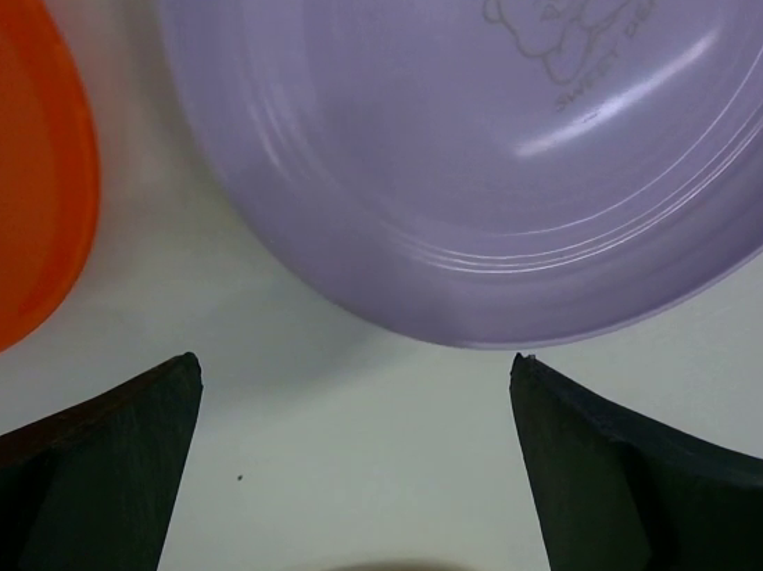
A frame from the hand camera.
How far should I advance the hand so its fingertips are level with the orange plate at <14, 161>? Use inches. Number only.
=> 1.4
Does the hand's line of travel pass the orange plate at <14, 161> at a distance of 2 inches or less? Answer yes or no.
=> No
How big is the sideways gap from the hand to the lavender plate at <494, 155>, and which way? Use inches.
=> 1.7 to the right
Determine if the end effector, advanced 1.3 inches along its pointing direction, would still be short of the lavender plate at <494, 155>. Answer yes or no.
=> Yes
